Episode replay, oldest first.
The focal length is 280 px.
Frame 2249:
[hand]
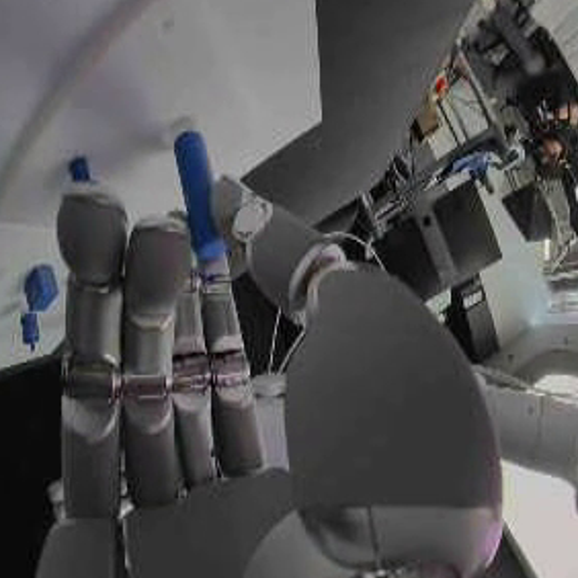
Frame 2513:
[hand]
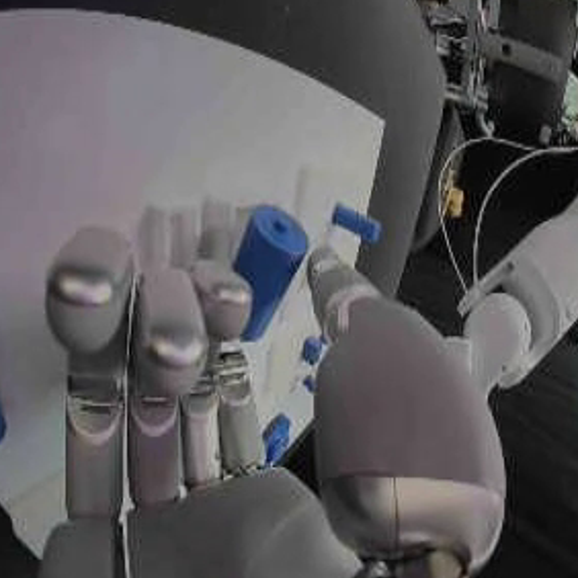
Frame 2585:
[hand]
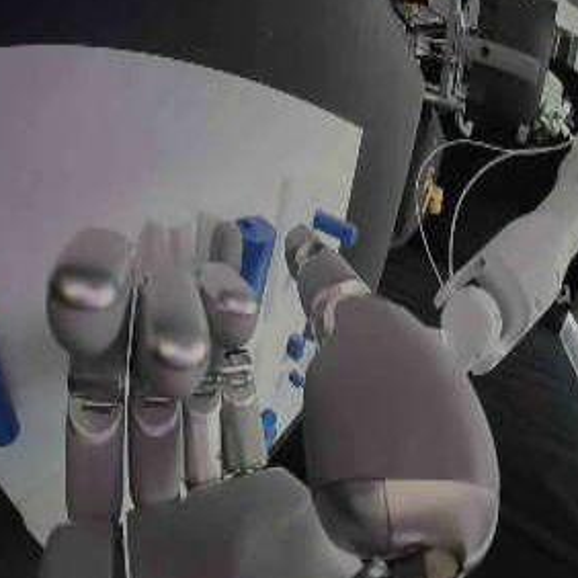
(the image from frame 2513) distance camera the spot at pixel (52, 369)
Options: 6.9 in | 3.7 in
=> 3.7 in
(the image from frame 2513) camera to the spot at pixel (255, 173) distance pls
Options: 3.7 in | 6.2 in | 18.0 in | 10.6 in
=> 6.2 in
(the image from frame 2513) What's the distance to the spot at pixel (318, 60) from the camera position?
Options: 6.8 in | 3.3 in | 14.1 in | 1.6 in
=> 6.8 in
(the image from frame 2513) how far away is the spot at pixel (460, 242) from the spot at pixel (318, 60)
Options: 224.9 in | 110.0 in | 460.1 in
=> 110.0 in
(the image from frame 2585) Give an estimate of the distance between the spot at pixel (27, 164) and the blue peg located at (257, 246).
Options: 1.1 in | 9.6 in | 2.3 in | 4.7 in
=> 4.7 in
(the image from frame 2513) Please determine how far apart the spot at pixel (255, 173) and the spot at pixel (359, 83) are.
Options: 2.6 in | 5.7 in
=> 5.7 in
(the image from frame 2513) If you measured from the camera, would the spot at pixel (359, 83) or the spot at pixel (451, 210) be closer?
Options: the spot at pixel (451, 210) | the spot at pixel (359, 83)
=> the spot at pixel (359, 83)
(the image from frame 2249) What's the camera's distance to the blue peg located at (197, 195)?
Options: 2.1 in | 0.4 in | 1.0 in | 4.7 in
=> 4.7 in
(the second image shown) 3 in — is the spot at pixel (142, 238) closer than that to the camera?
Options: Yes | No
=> No
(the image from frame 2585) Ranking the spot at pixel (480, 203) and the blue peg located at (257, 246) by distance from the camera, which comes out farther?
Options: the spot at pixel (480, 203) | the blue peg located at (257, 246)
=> the spot at pixel (480, 203)
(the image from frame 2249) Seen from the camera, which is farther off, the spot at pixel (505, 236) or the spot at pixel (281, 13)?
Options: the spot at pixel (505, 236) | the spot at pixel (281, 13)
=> the spot at pixel (505, 236)
